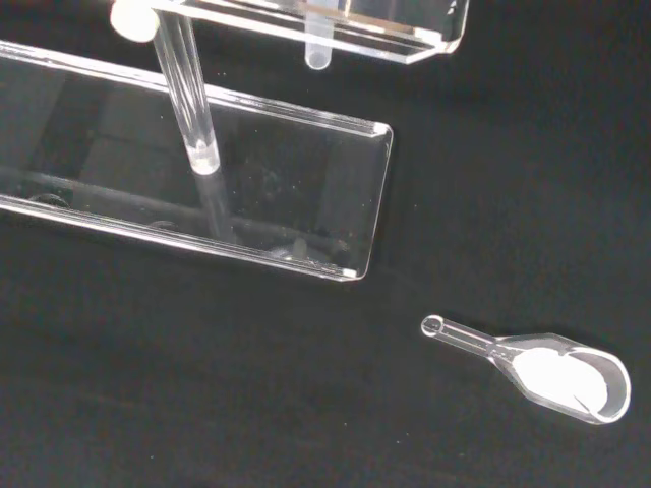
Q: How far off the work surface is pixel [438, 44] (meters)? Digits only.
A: 0.182
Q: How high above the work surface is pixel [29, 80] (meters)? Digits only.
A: 0.000
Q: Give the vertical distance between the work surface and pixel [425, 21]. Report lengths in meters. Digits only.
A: 0.183
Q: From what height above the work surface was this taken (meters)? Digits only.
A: 0.317
